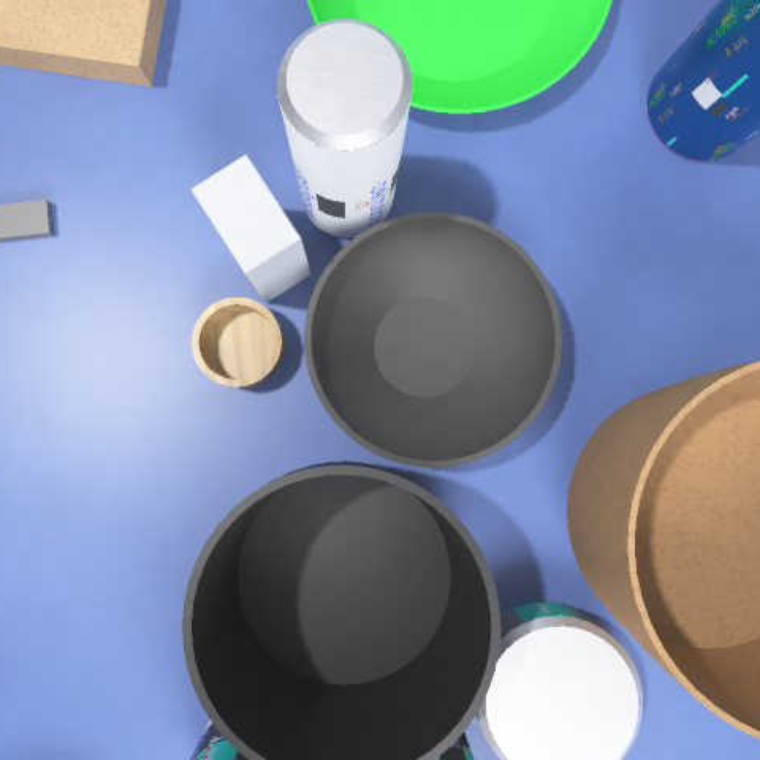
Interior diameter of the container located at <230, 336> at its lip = 4.1 centimeters
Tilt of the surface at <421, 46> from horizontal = 0 degrees
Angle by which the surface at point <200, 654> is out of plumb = 3 degrees
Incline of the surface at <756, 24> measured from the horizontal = 90 degrees
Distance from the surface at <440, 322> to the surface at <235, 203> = 13.7 centimeters
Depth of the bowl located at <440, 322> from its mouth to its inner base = 4.0 centimeters
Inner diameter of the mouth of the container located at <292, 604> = 12.7 centimeters
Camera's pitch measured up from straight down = 4 degrees
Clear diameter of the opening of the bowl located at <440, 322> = 12.5 centimeters
